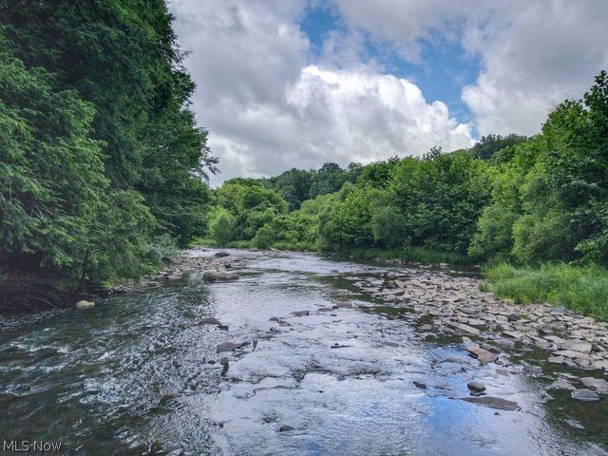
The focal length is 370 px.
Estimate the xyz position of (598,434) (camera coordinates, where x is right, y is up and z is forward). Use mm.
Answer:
(4964, -3477, 6145)

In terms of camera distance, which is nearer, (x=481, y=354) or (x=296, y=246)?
(x=481, y=354)

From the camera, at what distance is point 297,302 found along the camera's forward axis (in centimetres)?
1762

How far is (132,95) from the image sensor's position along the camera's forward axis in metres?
17.0

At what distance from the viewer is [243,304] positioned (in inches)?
664

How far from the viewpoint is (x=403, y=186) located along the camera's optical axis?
54.8 meters

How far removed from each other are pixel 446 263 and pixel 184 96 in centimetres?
3266

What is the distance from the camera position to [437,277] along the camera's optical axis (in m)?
28.2

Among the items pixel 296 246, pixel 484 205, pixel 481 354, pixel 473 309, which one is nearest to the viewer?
pixel 481 354

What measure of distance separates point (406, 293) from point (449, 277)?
1000cm

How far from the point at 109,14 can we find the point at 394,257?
4129 cm

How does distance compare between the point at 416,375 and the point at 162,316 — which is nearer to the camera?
the point at 416,375

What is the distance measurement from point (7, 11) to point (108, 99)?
414 cm

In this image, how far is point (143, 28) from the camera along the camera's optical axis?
1527 centimetres

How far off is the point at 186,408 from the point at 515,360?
332 inches

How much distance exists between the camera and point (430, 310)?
1605 cm

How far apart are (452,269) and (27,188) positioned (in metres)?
34.8

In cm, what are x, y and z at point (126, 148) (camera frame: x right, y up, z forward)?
(-848, 380, 1748)

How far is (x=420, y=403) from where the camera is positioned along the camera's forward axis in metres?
7.39

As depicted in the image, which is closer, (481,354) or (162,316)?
(481,354)

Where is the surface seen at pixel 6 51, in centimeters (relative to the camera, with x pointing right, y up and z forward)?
(-927, 548, 1136)

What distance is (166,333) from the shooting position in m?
11.7

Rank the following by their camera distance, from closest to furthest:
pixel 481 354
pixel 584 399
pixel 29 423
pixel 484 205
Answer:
1. pixel 29 423
2. pixel 584 399
3. pixel 481 354
4. pixel 484 205
